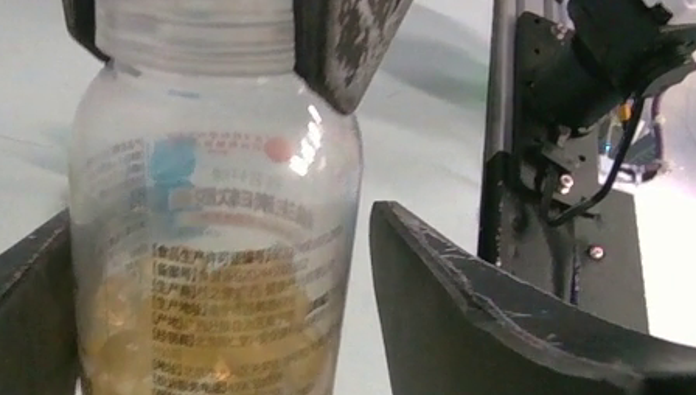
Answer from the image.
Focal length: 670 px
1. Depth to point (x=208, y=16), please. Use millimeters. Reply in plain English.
In this image, the depth of point (x=208, y=16) is roughly 84 mm.
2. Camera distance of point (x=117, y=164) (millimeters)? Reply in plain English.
Point (x=117, y=164) has a depth from the camera of 90 mm.
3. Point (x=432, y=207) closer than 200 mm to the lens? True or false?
False.
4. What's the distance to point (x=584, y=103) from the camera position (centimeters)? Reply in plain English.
Point (x=584, y=103) is at a depth of 53.9 cm.
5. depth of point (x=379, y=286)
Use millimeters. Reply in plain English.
Point (x=379, y=286) has a depth from the camera of 143 mm.
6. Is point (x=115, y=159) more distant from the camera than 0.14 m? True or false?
False.
